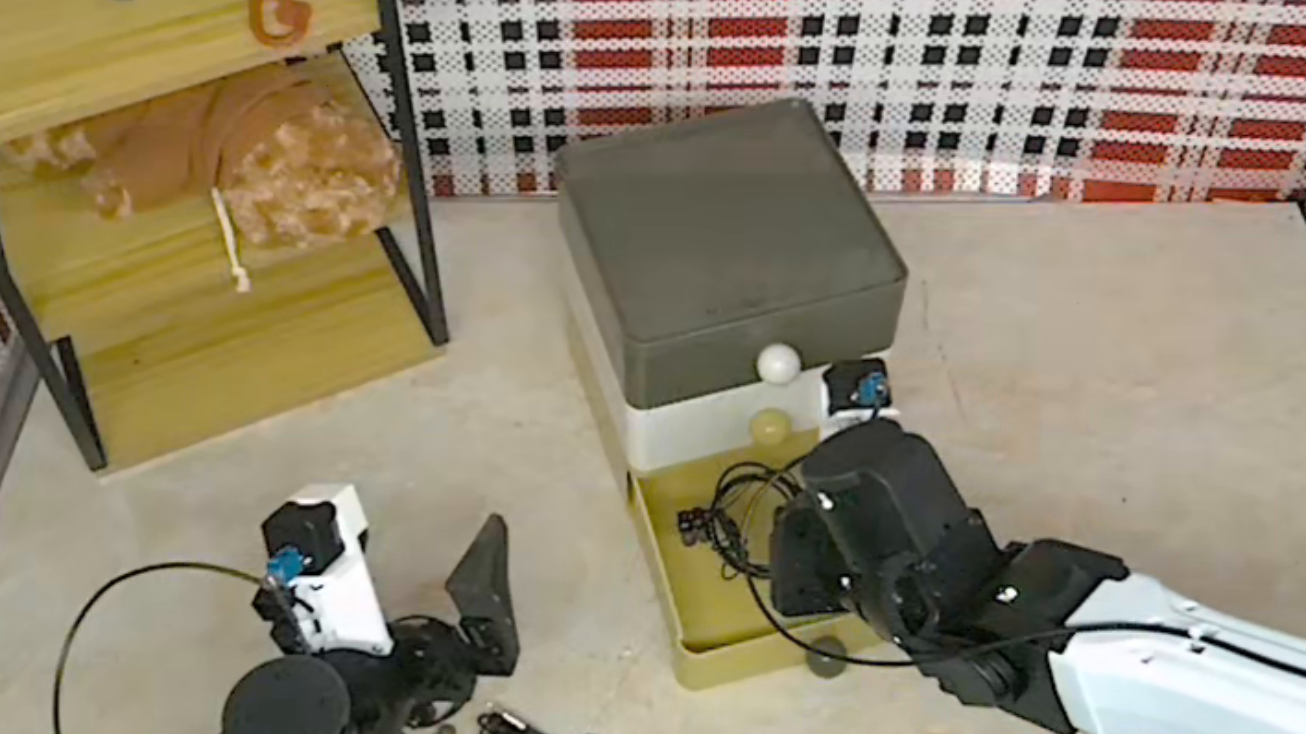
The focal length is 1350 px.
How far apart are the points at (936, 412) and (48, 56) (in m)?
0.70
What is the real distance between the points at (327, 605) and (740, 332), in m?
0.34
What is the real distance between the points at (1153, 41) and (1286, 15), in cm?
10.5
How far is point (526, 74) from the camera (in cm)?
119.0
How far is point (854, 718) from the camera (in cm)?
93.3
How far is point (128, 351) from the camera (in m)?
1.12
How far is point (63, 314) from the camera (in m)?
0.95
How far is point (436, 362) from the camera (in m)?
1.12
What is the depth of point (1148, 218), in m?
1.24
